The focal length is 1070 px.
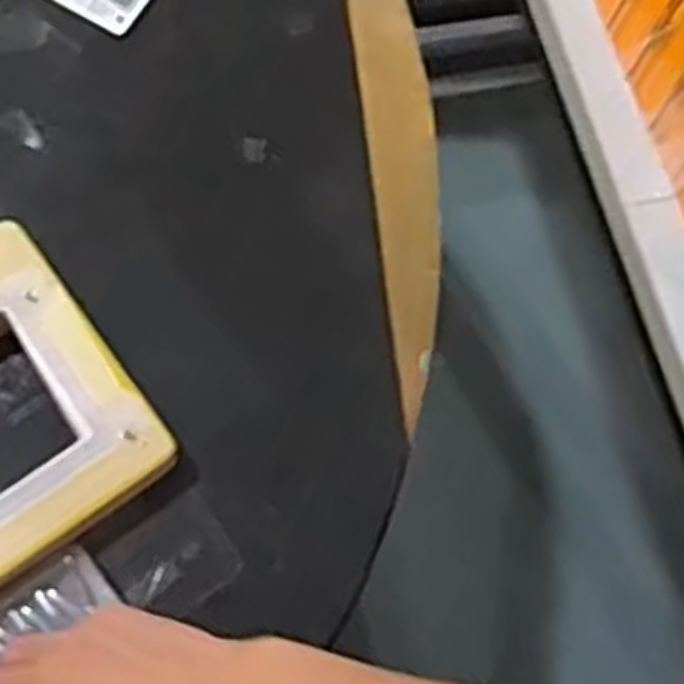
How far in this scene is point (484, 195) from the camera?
165.2cm

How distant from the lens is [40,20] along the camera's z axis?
669mm

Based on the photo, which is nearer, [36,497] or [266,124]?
[36,497]

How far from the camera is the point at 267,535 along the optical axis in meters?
0.596

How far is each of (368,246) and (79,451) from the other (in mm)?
223

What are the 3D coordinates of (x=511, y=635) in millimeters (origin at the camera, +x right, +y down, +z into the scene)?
(207, 366, 1398)

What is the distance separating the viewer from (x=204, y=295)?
2.094ft

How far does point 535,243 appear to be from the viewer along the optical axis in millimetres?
1638

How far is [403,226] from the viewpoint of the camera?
26.78 inches

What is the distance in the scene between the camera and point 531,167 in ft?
5.291

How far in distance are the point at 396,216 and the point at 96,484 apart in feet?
0.841

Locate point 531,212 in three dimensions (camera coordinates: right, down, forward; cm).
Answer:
(27.6, -19.4, 162.8)

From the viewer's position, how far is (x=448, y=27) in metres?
1.431

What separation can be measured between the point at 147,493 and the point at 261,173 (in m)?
0.215

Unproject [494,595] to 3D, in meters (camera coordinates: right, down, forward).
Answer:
(0.187, 0.317, 1.398)

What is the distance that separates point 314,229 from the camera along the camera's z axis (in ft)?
2.184

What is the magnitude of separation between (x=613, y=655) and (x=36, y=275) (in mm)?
1195

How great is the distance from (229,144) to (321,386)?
0.544 feet

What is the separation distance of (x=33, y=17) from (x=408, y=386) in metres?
0.337
